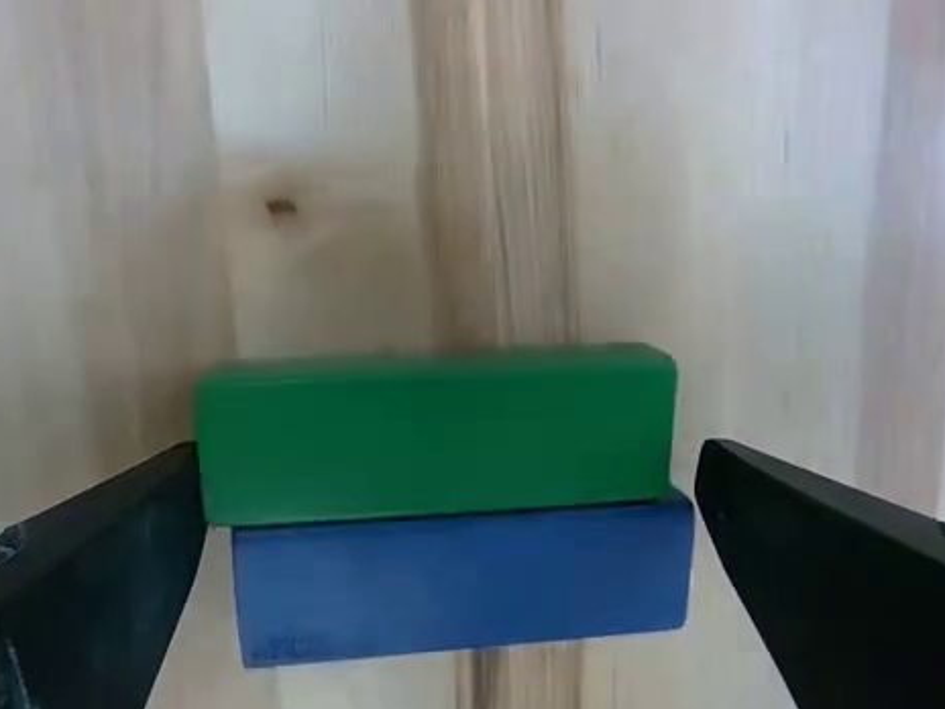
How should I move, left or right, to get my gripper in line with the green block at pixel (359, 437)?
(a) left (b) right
a
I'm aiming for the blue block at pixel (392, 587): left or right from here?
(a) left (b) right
a
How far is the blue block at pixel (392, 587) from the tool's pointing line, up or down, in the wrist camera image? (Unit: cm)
down 1.5 cm
